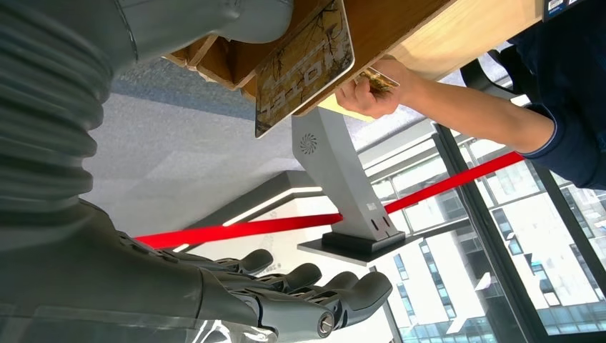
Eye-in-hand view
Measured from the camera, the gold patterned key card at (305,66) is 0.12 m away.
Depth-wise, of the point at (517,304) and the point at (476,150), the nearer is the point at (517,304).
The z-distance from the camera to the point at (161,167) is 2.35 m.
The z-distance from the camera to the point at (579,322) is 2.64 m.
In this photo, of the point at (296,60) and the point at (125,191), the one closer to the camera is the point at (296,60).
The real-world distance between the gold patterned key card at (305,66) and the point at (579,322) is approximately 3.71 m.
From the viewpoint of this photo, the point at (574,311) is 2.67 m away.
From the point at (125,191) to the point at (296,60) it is 2.87 m.
